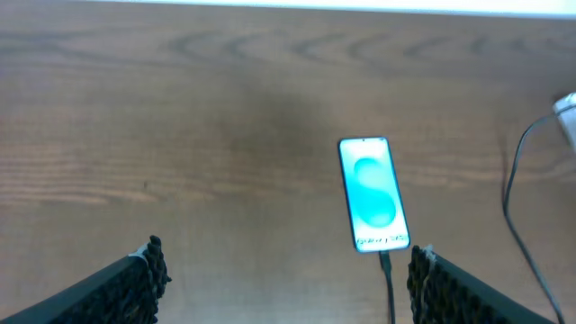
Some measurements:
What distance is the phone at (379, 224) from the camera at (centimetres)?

38.5 cm

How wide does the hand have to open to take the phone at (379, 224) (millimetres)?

76 mm

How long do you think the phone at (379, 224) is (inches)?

6.2 in

